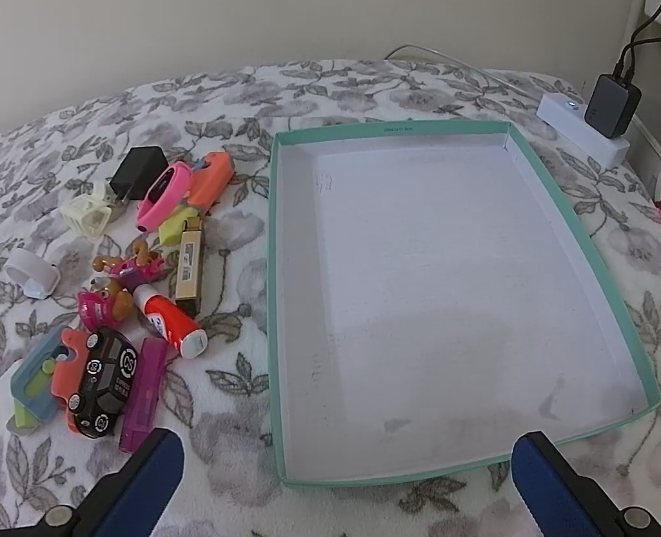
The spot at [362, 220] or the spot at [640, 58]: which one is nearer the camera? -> spot at [362, 220]
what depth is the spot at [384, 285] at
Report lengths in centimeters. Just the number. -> 26.7
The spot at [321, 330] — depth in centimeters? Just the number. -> 24.9
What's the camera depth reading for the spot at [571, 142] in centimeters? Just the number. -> 38.0
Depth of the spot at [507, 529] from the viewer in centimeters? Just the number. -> 16.3
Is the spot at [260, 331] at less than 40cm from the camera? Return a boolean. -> True
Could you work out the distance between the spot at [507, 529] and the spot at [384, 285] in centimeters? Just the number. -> 17.4
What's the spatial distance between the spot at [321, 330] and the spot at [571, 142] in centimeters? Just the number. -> 36.2
